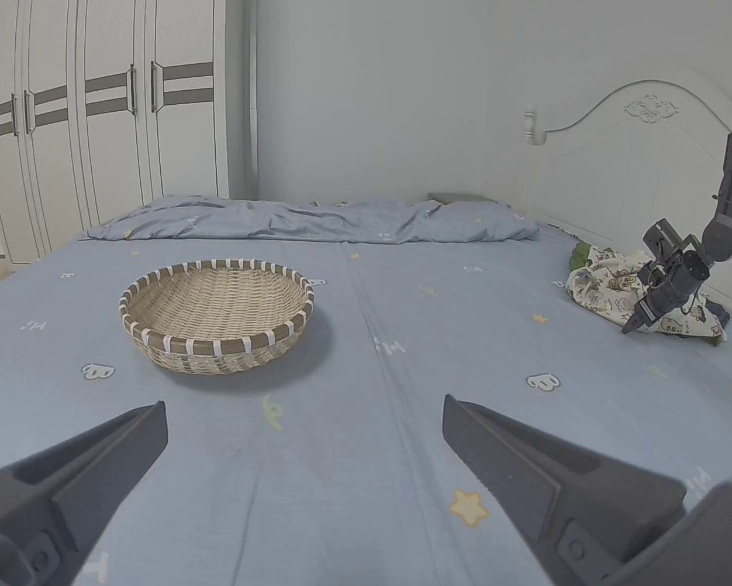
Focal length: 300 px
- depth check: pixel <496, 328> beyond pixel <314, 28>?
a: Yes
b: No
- b
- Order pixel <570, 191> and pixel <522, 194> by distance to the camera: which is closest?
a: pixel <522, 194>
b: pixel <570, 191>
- b
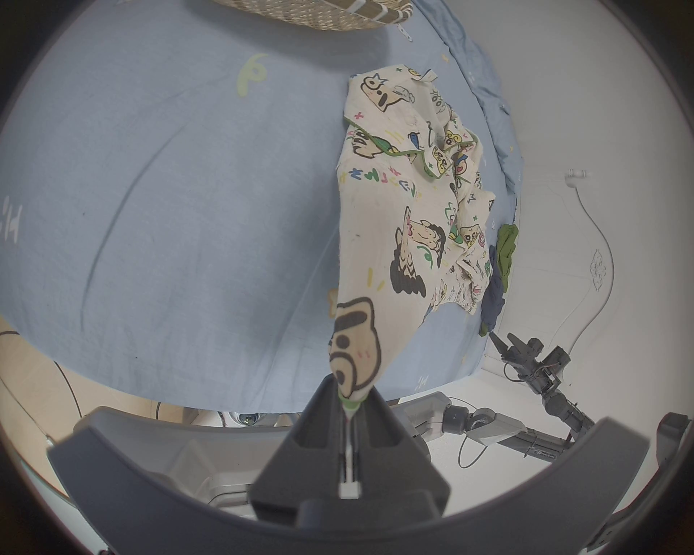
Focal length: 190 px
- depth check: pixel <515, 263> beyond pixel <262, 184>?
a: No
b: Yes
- b
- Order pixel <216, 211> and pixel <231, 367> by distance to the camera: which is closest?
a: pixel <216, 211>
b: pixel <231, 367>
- a
